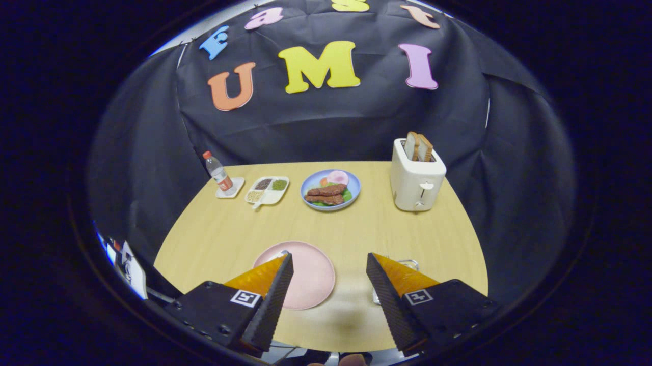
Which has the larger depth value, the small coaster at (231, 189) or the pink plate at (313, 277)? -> the small coaster
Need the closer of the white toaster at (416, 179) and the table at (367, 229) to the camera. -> the white toaster
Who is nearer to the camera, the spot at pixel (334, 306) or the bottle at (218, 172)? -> the spot at pixel (334, 306)
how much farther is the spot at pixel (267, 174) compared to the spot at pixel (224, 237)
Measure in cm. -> about 27.9 centimetres
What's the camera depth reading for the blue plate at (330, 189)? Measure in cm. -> about 52.2 centimetres
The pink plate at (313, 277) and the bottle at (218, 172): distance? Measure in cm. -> about 54.0 centimetres
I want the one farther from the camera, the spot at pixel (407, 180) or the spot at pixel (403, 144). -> the spot at pixel (403, 144)
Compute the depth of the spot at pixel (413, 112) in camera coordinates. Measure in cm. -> about 60.5 centimetres
